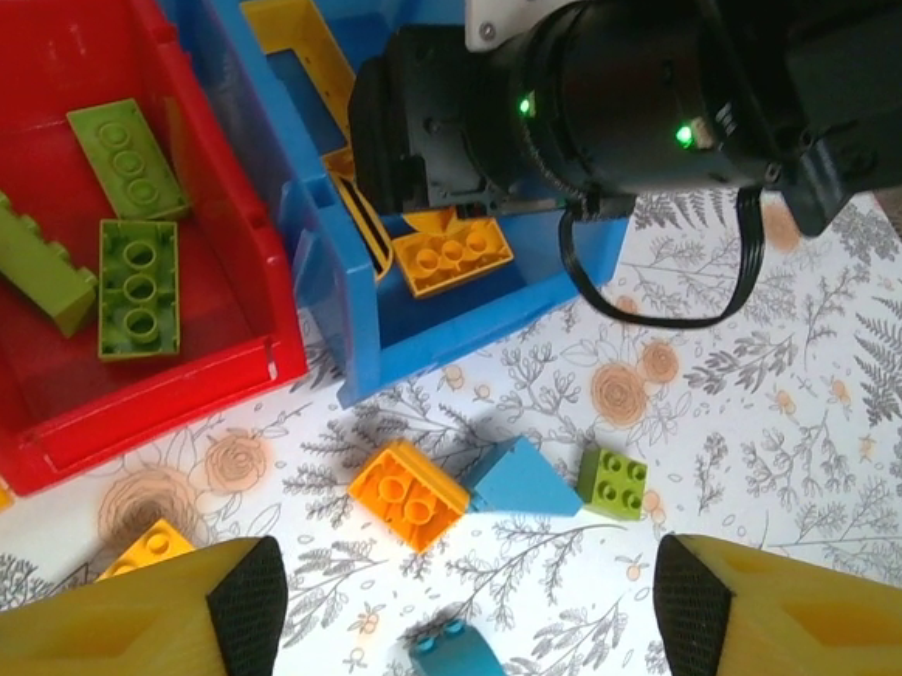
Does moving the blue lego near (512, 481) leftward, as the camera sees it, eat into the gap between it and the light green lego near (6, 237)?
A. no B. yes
B. yes
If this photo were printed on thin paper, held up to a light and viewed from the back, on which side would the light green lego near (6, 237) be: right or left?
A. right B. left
A. right
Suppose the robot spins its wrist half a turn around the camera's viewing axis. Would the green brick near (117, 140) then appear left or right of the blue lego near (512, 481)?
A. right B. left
A. right
